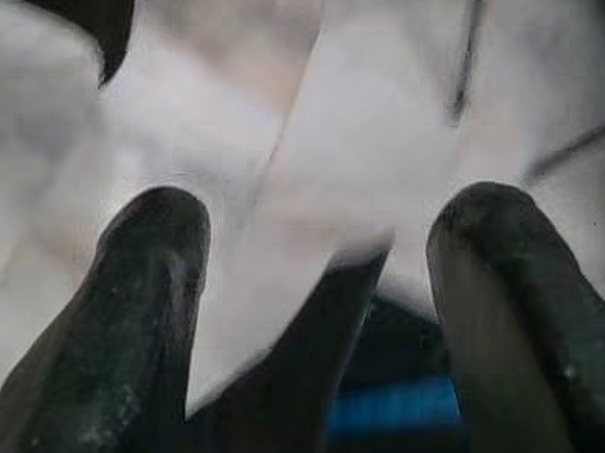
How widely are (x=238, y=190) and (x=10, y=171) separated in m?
0.323

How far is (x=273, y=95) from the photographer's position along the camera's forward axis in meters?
1.055

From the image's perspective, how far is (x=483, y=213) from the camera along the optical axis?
91 mm

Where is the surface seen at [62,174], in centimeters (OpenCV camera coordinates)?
(-33.7, -7.3, 87.4)

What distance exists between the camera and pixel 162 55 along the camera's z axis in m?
1.011

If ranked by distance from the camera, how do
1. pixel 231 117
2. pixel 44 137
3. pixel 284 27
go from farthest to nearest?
pixel 284 27 > pixel 231 117 > pixel 44 137

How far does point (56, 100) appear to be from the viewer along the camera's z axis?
0.918 m

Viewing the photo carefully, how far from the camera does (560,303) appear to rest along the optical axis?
0.233 ft

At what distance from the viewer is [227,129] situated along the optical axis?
993 mm

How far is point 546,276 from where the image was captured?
7.6 cm

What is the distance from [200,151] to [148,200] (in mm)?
885

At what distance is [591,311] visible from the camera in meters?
0.070

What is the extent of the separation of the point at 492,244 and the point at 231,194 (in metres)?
0.875

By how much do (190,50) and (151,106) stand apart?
135mm

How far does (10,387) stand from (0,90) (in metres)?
0.953

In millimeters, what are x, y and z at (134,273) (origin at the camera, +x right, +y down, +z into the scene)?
(-19, 5, 71)

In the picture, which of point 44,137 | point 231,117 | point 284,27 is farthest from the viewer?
point 284,27

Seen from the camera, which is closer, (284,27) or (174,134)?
(174,134)

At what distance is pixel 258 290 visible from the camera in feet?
2.954

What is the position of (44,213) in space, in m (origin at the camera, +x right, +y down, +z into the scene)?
(-0.352, -0.018, 0.846)

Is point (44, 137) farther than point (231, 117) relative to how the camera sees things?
No
